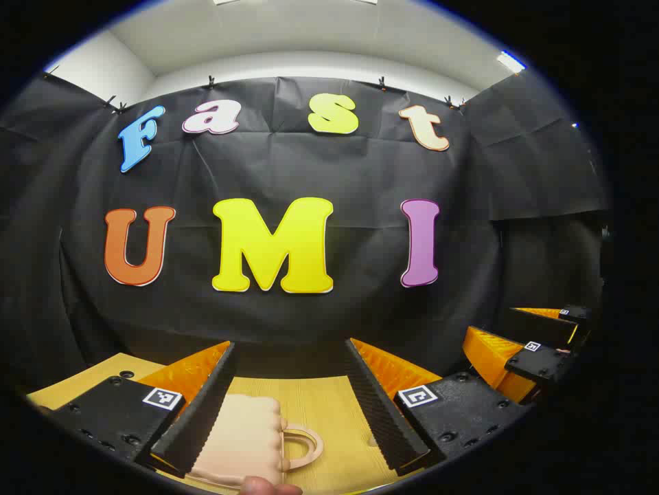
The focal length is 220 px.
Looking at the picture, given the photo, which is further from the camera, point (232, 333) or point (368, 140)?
point (368, 140)

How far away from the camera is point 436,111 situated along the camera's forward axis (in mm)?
690

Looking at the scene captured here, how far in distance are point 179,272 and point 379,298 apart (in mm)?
570

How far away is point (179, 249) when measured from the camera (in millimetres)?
503

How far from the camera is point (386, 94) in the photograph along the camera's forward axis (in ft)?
2.183

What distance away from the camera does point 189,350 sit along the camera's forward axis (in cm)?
47.3

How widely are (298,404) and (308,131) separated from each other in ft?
2.930

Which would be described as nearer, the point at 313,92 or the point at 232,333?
the point at 232,333

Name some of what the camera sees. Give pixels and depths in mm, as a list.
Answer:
- wooden table [329, 412]: 386 mm

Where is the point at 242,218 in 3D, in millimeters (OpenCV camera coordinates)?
(-229, -88, 542)

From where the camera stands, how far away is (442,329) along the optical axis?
0.638 metres

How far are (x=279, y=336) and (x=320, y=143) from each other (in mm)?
650

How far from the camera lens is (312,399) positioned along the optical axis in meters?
0.442

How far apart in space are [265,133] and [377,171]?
14.82 inches

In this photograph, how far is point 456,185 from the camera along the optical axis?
65.2 cm

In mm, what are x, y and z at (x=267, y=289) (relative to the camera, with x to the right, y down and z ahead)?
(-160, 124, 540)

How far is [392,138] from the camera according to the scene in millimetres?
652
